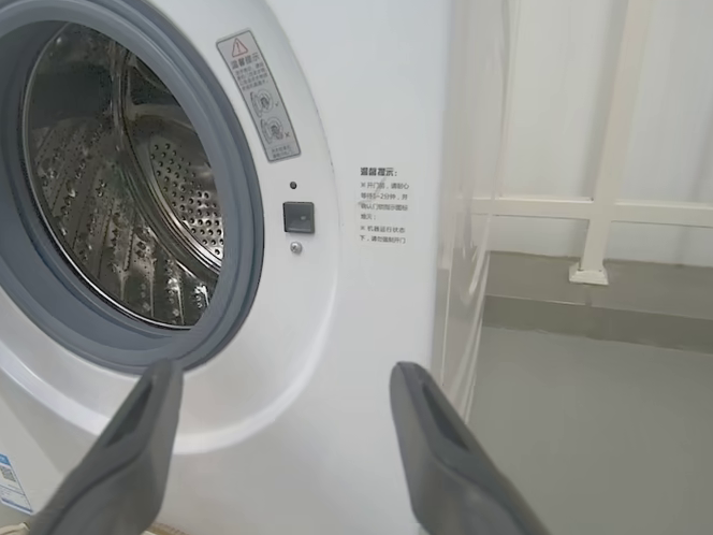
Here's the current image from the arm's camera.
Now find how far point (376, 240) is from the white railing near (614, 98). Tell me briefly. -> 36.9 in or so.
Distance of the white railing near (614, 98) from the lens? Tell me briefly. -> Estimated at 43.4 in.
So how far away from us is point (376, 421) in this picture? Tell me briefly. -> Looks like 15.4 in.
How far does the camera sit from point (376, 240)? Answer in a sentence. -> I'd say 13.4 in.
